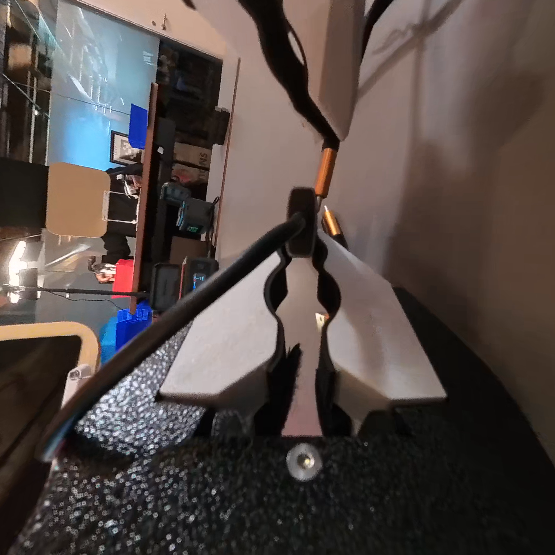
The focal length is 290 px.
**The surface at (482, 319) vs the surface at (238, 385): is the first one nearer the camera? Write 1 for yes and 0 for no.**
0

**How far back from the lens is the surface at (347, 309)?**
Around 3.4 inches

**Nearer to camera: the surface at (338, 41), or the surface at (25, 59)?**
The surface at (338, 41)

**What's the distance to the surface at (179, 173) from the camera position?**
Around 141.4 inches

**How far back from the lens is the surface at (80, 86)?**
Around 124.7 inches

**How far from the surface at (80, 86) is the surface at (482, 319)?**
Around 168.9 inches

